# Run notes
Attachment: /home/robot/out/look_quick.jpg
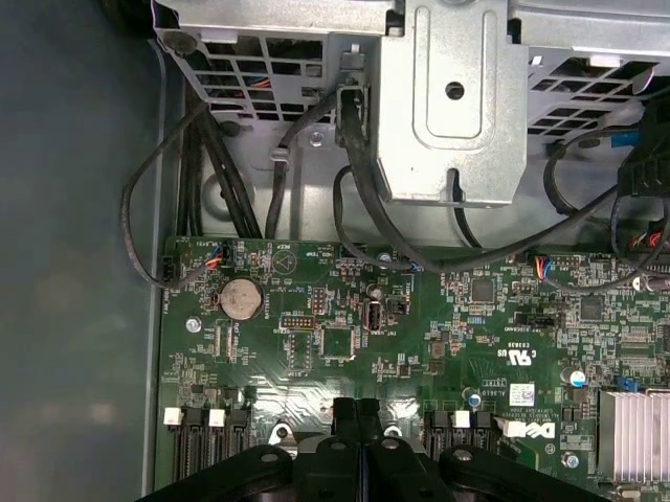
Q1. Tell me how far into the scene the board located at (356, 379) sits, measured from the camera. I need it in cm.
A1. 21.0 centimetres

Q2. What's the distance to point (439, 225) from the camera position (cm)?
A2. 22.6 centimetres

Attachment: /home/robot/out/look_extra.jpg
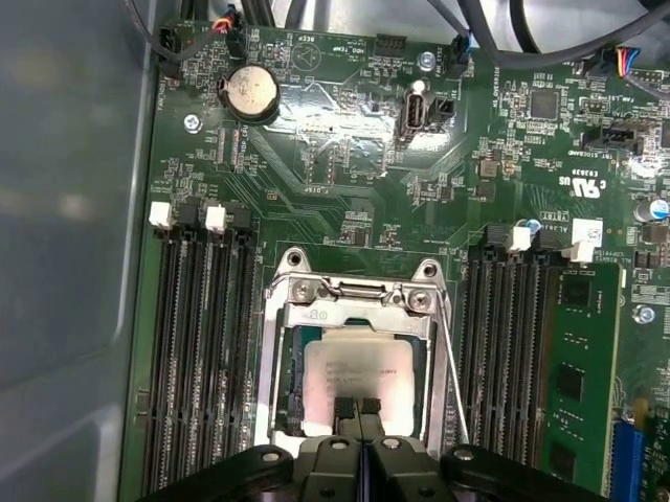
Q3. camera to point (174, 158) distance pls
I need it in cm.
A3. 17.0 centimetres

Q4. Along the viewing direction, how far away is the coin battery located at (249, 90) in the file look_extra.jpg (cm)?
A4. 16.5 centimetres

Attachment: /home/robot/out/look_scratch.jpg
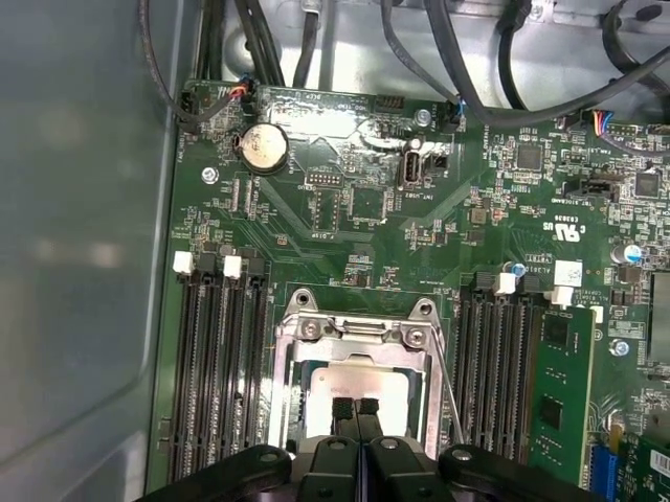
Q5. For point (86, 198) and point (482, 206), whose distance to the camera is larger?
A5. point (482, 206)

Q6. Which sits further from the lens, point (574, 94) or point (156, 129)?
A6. point (574, 94)

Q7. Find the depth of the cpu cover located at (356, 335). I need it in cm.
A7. 18.2 centimetres

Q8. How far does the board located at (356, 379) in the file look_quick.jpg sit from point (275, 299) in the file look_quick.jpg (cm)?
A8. 5.7 centimetres

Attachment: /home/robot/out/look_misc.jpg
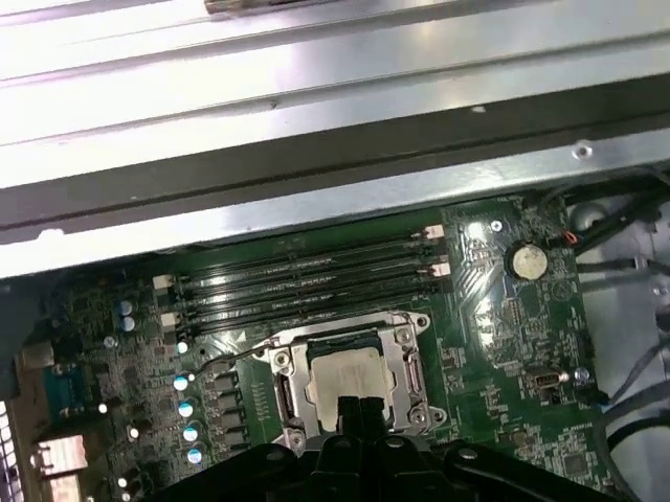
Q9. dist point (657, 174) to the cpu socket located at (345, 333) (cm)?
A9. 19.3 centimetres

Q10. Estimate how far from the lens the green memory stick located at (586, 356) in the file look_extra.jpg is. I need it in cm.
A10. 14.8 centimetres

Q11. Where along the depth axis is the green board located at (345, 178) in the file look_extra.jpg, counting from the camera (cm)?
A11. 17.2 centimetres

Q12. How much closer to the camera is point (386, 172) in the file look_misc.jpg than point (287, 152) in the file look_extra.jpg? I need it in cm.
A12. 8.3 centimetres

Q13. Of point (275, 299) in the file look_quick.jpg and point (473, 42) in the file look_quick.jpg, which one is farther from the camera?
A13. point (275, 299) in the file look_quick.jpg

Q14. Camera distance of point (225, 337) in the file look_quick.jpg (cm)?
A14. 20.8 centimetres

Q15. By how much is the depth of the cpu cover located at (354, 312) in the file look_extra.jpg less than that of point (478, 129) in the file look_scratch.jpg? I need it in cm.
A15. 2.9 centimetres

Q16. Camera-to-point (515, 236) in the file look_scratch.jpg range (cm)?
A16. 19.2 centimetres

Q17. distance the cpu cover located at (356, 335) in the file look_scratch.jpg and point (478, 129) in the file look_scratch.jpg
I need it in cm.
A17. 11.1 centimetres

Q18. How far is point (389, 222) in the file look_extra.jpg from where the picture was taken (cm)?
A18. 17.2 centimetres

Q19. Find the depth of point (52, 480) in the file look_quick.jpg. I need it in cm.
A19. 12.9 centimetres

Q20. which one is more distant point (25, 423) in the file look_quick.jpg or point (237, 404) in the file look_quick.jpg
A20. point (237, 404) in the file look_quick.jpg

